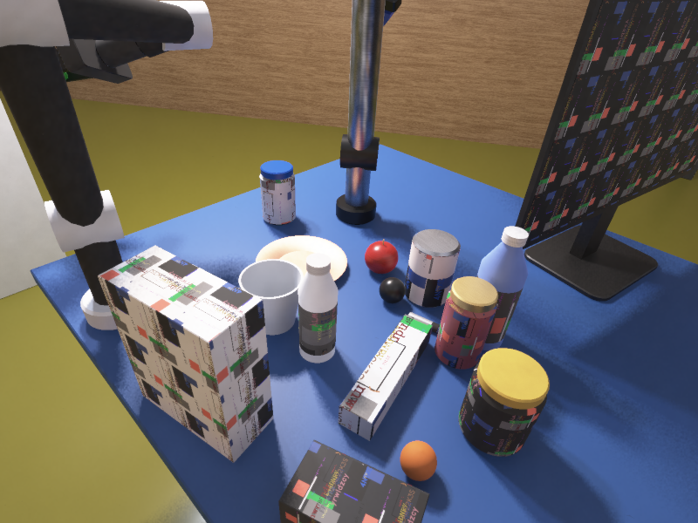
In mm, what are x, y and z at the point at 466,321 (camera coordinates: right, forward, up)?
(148, 533, -75)

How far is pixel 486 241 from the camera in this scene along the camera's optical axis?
866 millimetres

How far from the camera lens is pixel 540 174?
21.14 inches

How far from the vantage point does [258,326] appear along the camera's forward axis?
1.350 feet

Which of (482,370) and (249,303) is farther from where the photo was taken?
(482,370)

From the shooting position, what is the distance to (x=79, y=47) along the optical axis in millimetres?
620

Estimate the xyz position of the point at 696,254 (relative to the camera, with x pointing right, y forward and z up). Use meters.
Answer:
(1.734, 2.112, 0.033)

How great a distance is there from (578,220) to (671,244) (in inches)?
77.82

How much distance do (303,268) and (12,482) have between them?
3.275 ft

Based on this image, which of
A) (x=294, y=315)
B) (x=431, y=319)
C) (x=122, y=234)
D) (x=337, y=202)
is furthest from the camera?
(x=337, y=202)

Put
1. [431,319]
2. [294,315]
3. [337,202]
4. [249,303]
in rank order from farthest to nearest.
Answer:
1. [337,202]
2. [431,319]
3. [294,315]
4. [249,303]

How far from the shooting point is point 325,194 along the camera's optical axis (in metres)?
0.993

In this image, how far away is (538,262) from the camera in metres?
0.796

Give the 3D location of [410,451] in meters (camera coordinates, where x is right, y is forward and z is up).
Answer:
(0.065, 0.451, -0.203)

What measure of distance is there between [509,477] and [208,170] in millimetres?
2504

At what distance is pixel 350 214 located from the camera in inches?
34.43

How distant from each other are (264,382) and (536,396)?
11.24 inches

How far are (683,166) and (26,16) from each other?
1.048m

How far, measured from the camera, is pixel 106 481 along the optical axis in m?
1.086

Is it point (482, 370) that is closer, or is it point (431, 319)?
point (482, 370)

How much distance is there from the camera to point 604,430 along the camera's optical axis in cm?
52.6

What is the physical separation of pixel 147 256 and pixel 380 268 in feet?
1.277
